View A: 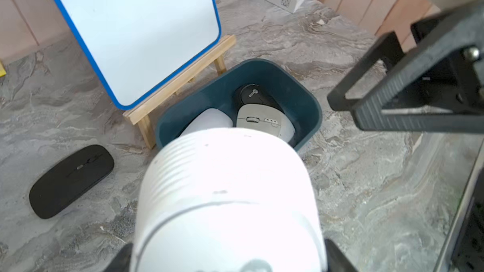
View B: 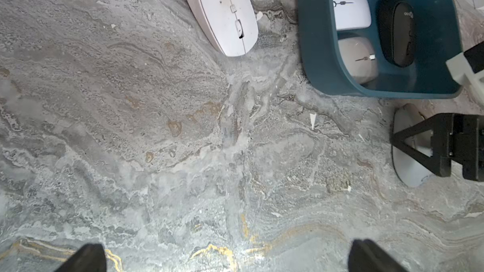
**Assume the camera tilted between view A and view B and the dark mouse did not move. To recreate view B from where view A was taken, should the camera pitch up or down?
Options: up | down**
down

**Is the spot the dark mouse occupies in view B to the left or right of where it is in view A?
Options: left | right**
right

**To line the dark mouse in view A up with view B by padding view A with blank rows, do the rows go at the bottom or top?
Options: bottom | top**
bottom

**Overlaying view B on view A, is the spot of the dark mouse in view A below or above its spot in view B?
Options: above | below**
below

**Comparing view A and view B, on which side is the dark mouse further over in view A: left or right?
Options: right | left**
left

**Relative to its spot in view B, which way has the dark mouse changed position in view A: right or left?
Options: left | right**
left

